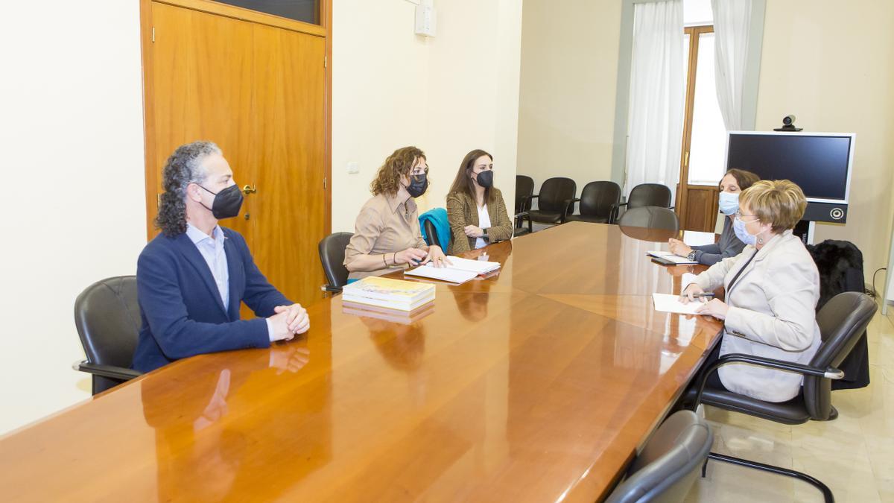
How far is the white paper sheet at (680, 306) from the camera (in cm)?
272.0
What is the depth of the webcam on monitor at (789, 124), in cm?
653.5
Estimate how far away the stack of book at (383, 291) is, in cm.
252.9
